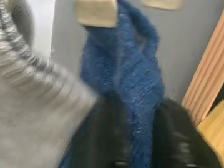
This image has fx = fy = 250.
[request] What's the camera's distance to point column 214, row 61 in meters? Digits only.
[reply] 0.380
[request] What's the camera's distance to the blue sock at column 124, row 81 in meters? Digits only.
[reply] 0.083
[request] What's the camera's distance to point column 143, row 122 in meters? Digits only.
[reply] 0.076
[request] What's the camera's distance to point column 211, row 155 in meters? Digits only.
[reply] 0.068
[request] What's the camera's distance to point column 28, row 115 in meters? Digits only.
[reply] 0.091
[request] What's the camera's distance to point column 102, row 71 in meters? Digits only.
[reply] 0.092
